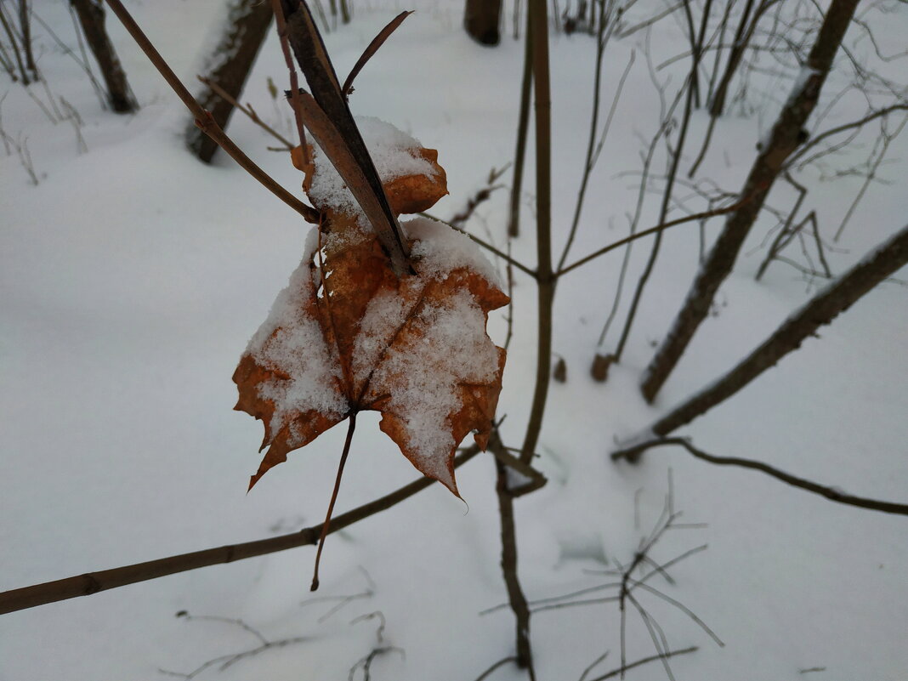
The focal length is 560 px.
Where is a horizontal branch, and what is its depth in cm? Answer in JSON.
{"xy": [653, 230], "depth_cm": 32.8}
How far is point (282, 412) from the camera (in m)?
0.181
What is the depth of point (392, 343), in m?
0.189
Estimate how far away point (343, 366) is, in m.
0.185
